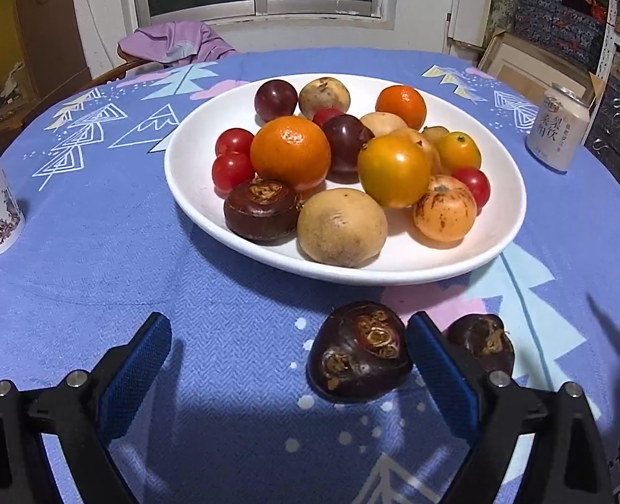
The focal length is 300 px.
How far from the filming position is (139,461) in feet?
0.302

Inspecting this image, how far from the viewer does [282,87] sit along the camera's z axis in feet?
0.748

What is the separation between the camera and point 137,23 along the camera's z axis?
2.902 ft

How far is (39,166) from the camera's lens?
0.235 metres

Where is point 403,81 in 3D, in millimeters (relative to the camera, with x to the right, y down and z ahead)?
(136, -237, 364)

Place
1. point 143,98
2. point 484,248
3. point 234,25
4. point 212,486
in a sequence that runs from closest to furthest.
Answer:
point 212,486 → point 484,248 → point 143,98 → point 234,25

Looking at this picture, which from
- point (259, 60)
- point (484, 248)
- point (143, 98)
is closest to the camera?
point (484, 248)

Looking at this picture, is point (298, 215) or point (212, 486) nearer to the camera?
point (212, 486)

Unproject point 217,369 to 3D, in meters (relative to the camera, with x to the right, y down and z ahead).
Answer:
(-0.041, 0.054, 0.125)

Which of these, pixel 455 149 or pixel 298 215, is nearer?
pixel 298 215

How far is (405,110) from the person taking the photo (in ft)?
0.710

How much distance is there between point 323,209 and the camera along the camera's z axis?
136 millimetres

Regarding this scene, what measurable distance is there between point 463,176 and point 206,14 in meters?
1.387

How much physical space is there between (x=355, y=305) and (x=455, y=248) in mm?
75

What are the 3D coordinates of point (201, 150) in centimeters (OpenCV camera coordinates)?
(-7.9, -7.4, 20.2)

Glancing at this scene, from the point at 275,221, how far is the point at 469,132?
201 mm

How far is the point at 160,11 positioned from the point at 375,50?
1.151 meters

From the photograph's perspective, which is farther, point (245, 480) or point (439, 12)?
point (439, 12)

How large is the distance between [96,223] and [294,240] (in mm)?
150

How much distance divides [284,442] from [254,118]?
24.8 centimetres

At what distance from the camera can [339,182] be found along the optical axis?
0.198 metres

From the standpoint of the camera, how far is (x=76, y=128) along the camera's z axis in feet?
0.936

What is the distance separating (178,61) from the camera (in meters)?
0.772
